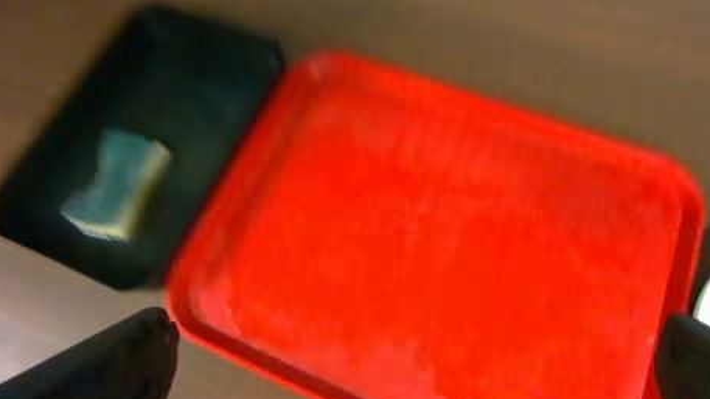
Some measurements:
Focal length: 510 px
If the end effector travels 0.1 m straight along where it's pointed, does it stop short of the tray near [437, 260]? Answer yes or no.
Yes.
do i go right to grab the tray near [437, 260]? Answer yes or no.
Yes.
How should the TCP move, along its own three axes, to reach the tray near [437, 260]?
0.019 m right, 0.197 m down and 0.290 m forward.
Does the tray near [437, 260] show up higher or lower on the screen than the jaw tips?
Higher.
